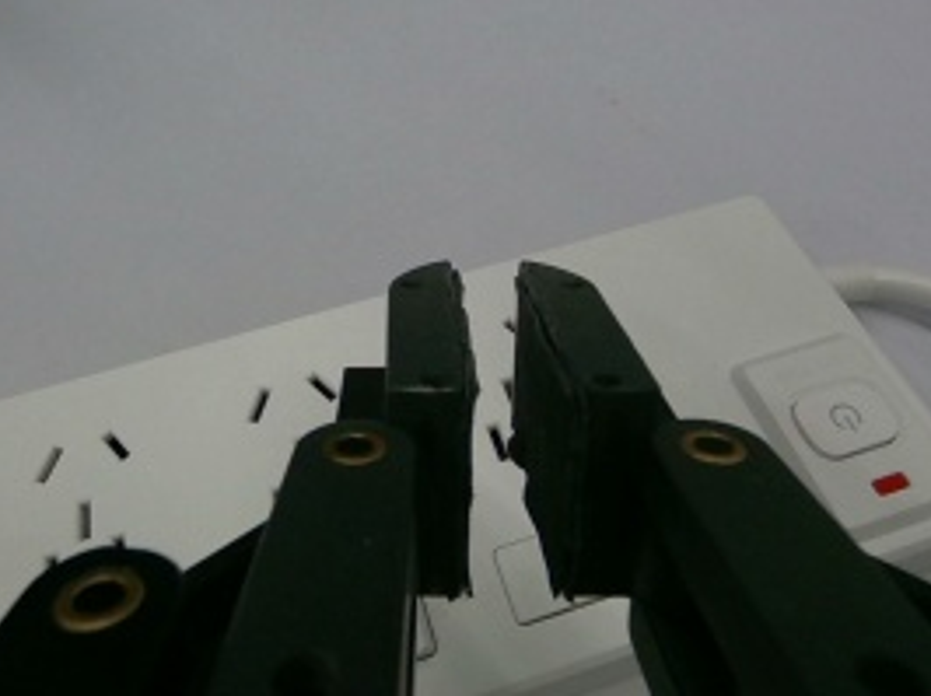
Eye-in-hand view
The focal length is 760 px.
the power switch at pixel x=845, y=414 physical width (cm): 1.3
the power switch at pixel x=845, y=414 depth (from camera) (cm): 14.5
